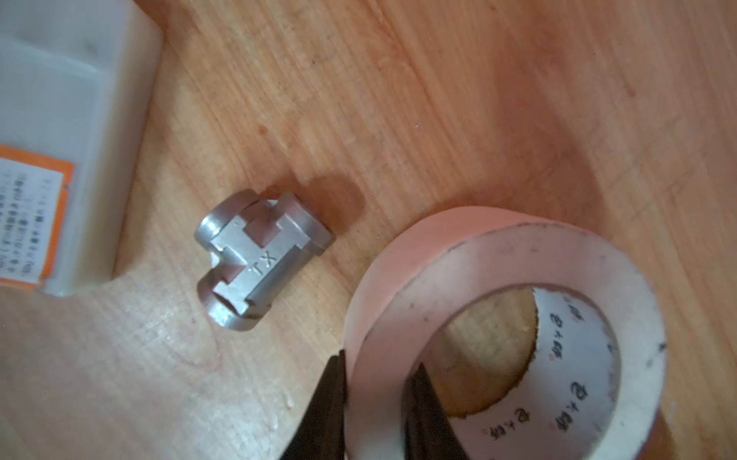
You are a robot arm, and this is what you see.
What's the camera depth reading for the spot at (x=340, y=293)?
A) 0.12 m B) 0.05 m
A

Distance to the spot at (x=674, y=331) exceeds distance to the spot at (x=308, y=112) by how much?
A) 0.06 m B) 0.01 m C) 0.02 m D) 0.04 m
D

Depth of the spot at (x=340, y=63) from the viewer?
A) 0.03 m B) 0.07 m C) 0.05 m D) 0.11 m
D

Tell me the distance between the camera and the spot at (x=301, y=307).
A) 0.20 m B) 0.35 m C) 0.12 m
C

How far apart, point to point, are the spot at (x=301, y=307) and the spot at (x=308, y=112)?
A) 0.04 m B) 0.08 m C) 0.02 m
B

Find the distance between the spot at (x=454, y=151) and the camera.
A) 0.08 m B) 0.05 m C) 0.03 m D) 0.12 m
D

